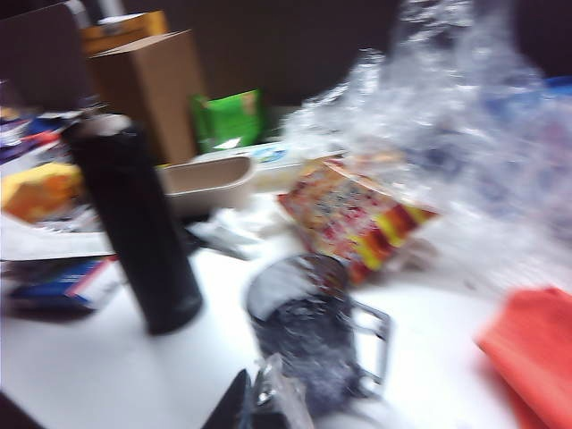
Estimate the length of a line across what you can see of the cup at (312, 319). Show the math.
Actual span ≈ 12.5 cm
Edges: (269, 266), (374, 395)
Span in pixels = √((374 − 269)² + (395 − 266)²) = 166 px
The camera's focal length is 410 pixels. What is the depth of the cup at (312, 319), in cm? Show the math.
Depth = focal length × actual span / span in pixels = 410 × 12.5 / 166 = 30.9 cm
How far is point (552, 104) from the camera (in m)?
0.311
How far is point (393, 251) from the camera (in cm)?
41.2
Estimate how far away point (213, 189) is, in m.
0.551
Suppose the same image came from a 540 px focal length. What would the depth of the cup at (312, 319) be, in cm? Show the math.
Depth = focal length × actual span / span in pixels = 540 × 12.5 / 166 = 40.7 cm
